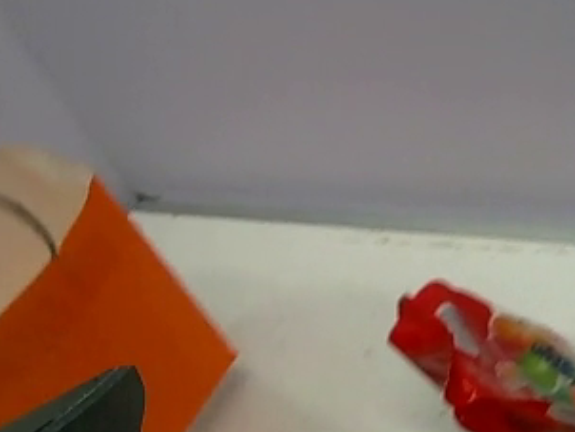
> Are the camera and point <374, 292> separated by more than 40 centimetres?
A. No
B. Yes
B
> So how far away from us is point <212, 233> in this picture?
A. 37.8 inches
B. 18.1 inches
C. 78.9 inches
A
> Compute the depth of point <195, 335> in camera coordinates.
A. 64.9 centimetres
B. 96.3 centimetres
A
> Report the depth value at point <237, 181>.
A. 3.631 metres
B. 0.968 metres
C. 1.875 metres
B
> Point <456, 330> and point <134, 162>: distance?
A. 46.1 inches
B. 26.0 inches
B
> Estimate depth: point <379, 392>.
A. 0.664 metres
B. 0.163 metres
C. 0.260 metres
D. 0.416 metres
A
